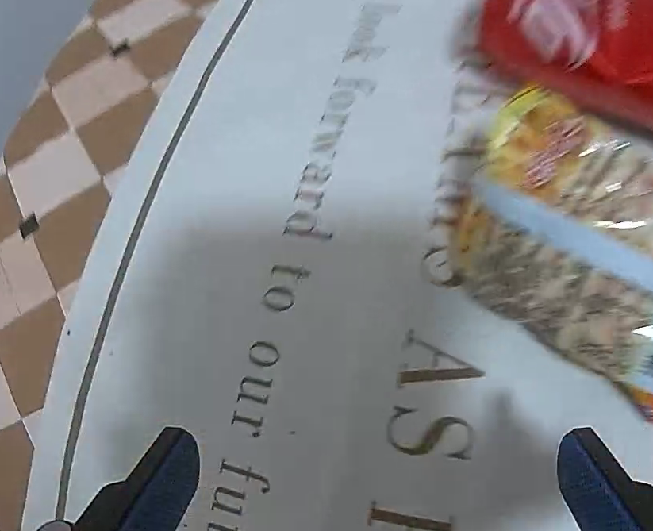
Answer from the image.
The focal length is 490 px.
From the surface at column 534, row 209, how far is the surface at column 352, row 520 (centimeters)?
10.9 cm
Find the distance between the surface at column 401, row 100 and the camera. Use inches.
7.6 in
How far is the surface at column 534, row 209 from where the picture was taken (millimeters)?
128 mm
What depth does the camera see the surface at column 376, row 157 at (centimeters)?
18.4 cm
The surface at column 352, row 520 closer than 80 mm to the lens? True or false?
False
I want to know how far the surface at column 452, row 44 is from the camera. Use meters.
0.201 m
